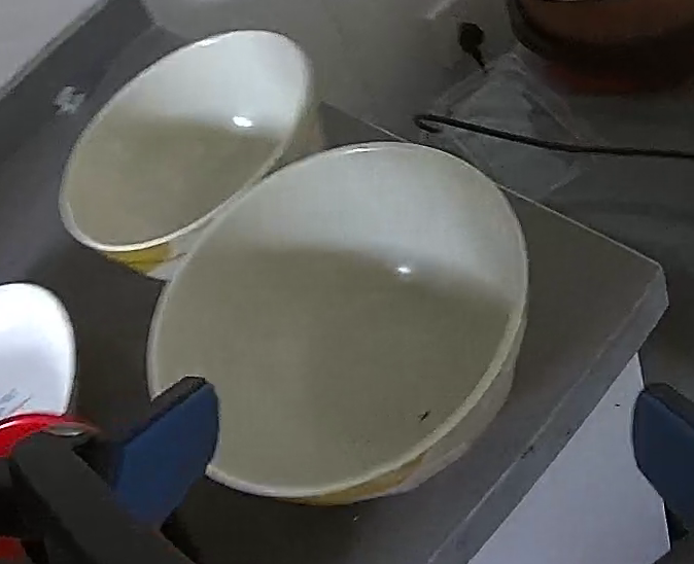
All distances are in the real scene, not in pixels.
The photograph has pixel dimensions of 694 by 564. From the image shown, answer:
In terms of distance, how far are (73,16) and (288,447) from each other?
48.0 cm

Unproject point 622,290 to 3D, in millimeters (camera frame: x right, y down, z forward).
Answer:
(121, 5, 323)

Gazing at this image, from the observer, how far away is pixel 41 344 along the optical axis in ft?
1.431

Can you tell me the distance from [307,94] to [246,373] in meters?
0.138

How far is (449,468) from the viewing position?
311 millimetres

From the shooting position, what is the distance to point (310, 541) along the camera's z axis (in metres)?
0.318

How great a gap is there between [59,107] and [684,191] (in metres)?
0.550

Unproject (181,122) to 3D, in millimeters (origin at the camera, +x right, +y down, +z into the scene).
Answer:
(-103, -96, 458)

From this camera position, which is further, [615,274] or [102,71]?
[102,71]

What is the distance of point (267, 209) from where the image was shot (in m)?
0.344

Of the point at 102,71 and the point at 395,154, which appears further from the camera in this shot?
the point at 102,71

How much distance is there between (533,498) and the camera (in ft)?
1.167

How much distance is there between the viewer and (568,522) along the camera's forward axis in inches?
16.19

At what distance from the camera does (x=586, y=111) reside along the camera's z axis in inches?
27.85

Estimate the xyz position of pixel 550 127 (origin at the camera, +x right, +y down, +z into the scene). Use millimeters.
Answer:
(197, -150, 715)

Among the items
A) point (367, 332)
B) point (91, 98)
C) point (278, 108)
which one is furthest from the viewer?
point (91, 98)

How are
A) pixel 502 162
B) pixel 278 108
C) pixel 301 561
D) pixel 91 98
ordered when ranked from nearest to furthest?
pixel 301 561
pixel 278 108
pixel 91 98
pixel 502 162

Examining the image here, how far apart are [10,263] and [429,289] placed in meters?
0.344

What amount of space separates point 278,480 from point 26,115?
0.475m

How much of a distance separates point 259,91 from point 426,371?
200mm

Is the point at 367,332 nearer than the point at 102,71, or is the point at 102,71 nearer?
the point at 367,332

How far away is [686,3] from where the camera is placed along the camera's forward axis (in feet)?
2.039

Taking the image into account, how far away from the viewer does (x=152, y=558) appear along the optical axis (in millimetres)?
68
